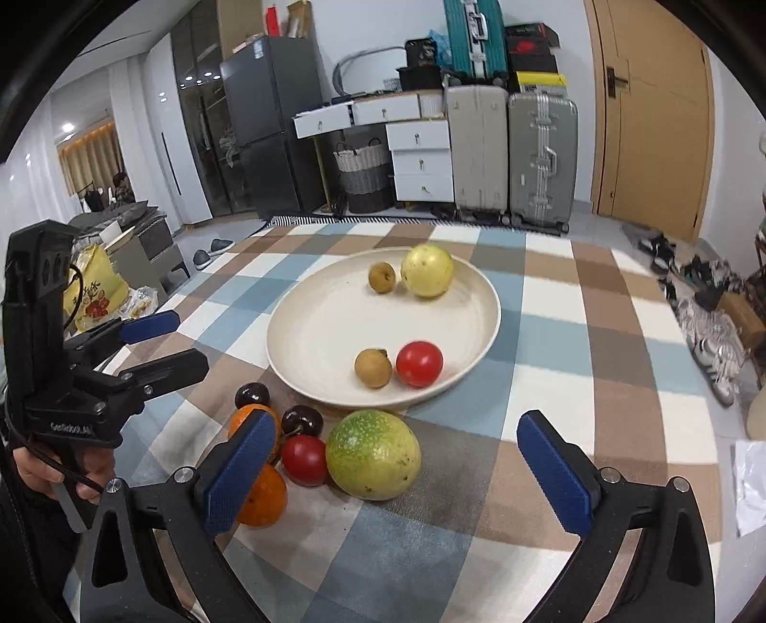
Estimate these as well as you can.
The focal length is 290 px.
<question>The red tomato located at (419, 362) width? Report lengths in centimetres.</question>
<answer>3.6 centimetres</answer>
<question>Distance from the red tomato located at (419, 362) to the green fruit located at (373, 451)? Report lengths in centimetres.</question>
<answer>8.8 centimetres</answer>
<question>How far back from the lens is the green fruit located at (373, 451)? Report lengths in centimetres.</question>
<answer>15.3 centimetres</answer>
